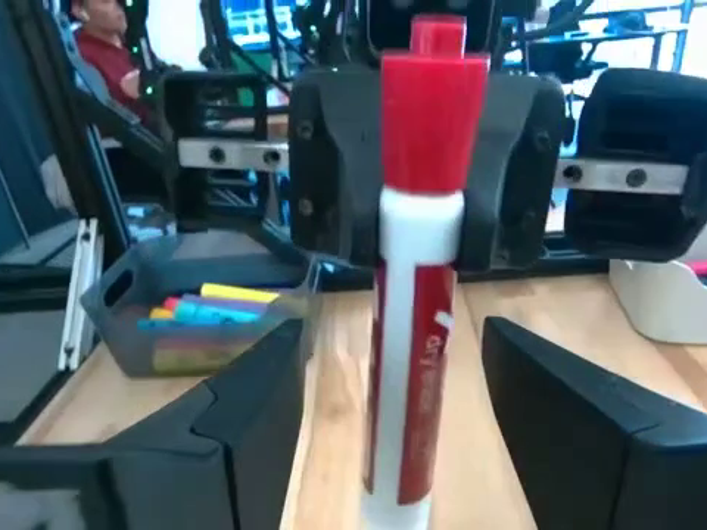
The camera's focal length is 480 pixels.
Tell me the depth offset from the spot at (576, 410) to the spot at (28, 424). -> about 31.9 centimeters
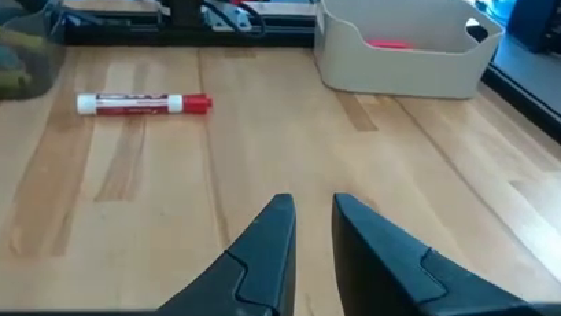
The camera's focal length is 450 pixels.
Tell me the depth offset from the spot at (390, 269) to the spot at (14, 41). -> about 31.3 centimeters
